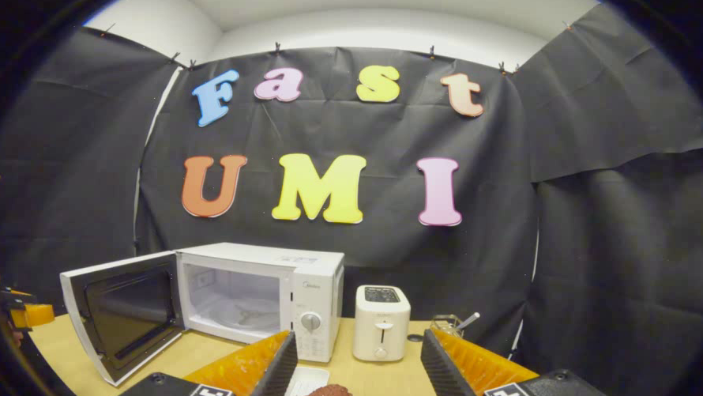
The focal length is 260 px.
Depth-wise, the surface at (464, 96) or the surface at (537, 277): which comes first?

the surface at (537, 277)

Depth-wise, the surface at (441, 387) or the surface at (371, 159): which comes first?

the surface at (441, 387)

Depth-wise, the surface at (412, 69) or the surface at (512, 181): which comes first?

the surface at (512, 181)

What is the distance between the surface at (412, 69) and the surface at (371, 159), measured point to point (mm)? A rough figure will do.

632 millimeters

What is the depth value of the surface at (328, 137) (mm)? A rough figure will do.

1087 millimeters

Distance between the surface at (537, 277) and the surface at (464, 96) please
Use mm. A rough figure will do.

1007 millimeters

